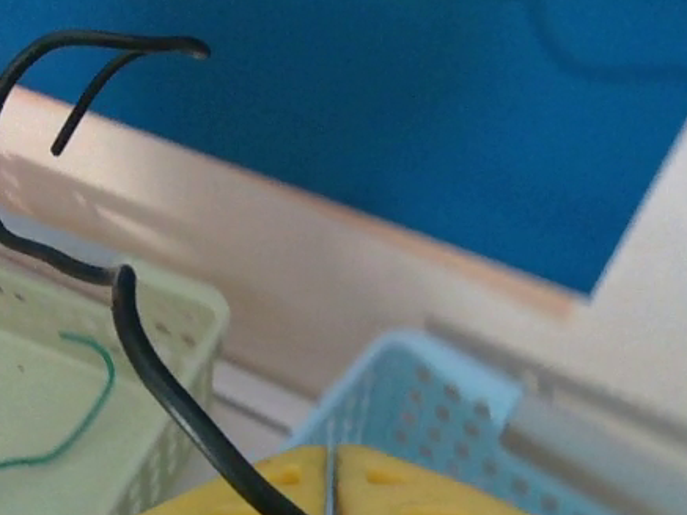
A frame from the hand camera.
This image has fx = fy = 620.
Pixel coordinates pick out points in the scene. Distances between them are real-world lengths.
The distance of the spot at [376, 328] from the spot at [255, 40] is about 14.9 centimeters.
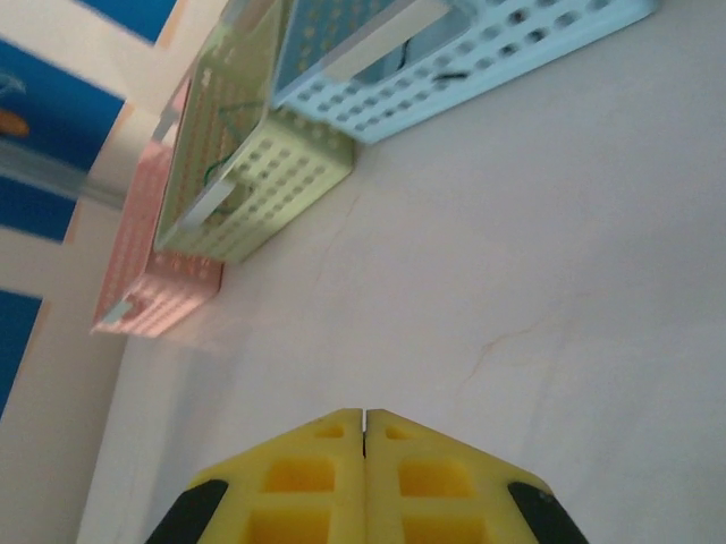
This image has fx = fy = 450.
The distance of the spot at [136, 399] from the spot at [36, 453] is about 25.3 centimeters.
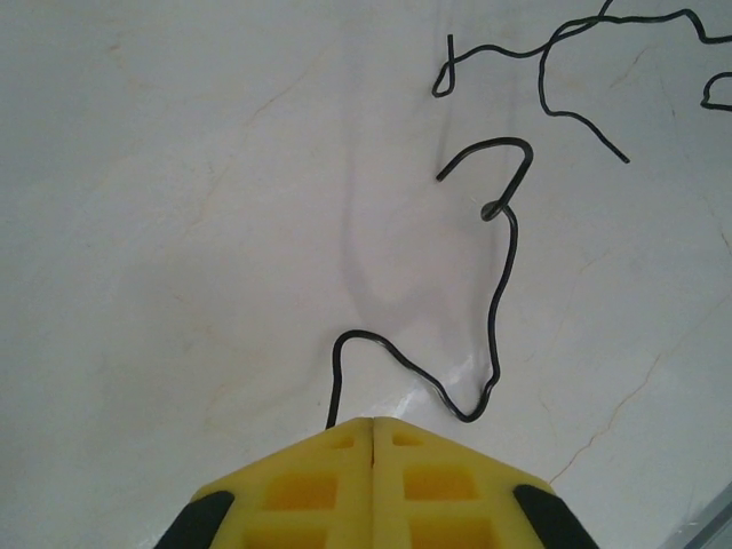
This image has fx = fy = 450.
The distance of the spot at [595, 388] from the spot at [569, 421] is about 2.1 centimeters.
